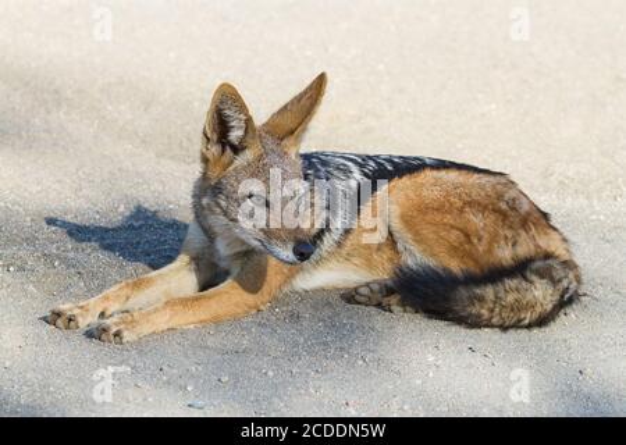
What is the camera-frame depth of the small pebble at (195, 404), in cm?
531.2
